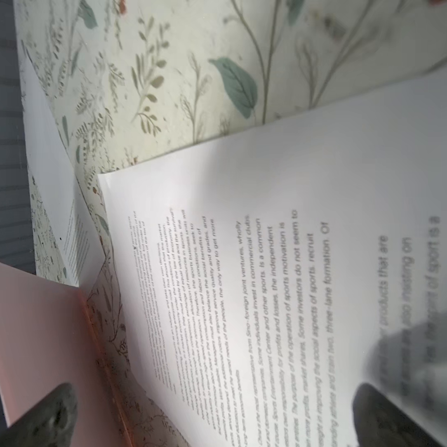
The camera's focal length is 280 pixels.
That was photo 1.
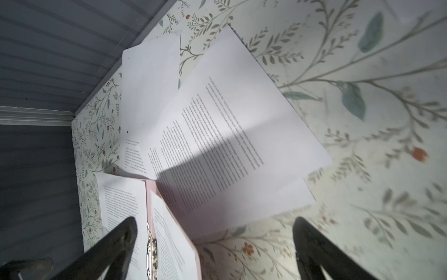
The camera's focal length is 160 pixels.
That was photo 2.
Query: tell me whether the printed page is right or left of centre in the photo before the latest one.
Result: Left.
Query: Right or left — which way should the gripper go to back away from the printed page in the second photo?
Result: Right.
